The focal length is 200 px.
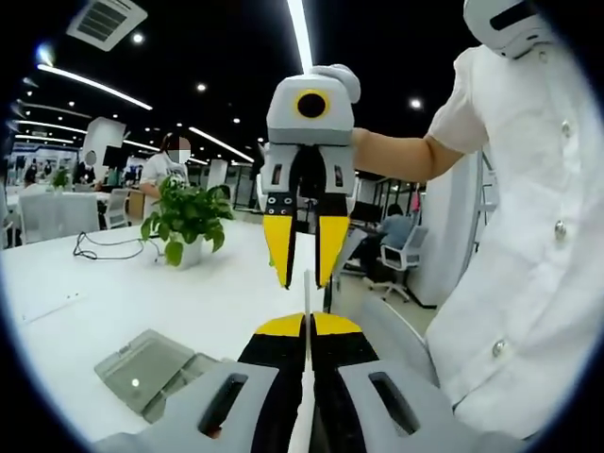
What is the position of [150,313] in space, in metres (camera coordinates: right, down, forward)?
(-0.354, 0.201, 0.315)

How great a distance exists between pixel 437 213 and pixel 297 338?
2625 millimetres

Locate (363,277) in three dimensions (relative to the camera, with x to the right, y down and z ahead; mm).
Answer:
(855, 778, 2795)

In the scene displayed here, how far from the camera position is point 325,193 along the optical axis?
144 mm

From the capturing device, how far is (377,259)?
2706mm

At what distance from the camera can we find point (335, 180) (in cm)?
15.3

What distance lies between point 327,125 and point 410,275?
9.240 feet

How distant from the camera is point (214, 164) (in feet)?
15.969

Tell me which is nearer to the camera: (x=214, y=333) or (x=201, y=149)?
(x=214, y=333)

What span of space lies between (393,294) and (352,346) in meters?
2.665

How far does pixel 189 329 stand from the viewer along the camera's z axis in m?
0.323

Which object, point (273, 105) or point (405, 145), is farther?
point (405, 145)

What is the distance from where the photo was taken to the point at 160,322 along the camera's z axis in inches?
12.04

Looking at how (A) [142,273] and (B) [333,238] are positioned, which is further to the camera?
(A) [142,273]

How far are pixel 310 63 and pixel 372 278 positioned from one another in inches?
117.29

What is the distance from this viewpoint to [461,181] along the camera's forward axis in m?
1.781

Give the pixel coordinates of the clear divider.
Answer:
(306, 298)

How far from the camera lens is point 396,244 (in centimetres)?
230.7
